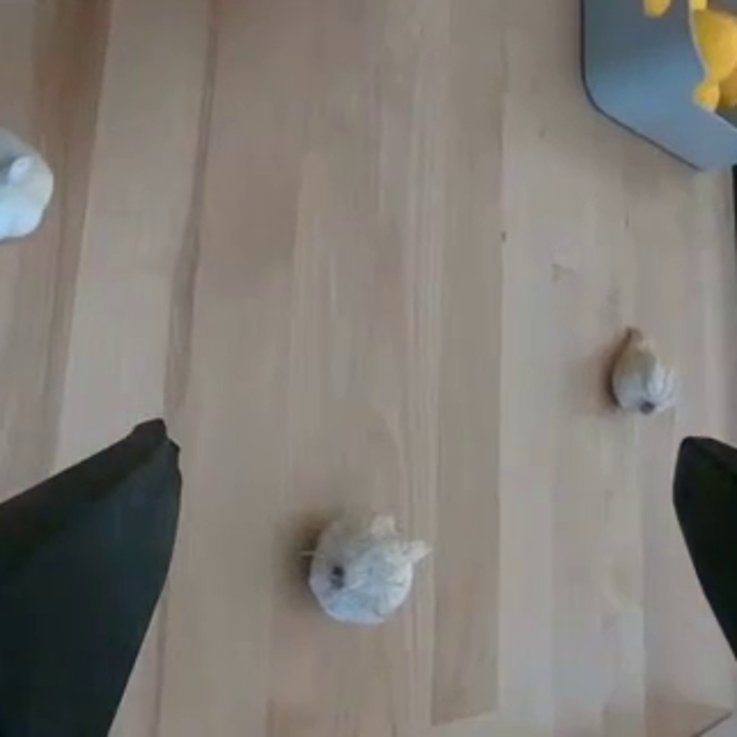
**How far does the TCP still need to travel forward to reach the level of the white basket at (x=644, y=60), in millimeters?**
408

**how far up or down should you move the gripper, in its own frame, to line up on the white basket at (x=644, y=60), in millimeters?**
53 up

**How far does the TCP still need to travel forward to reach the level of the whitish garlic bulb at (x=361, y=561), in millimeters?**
149

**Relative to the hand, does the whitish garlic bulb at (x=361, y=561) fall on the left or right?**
left

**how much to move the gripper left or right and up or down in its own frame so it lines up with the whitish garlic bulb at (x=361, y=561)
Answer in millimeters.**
14 left, 132 down

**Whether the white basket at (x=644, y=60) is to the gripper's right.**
yes

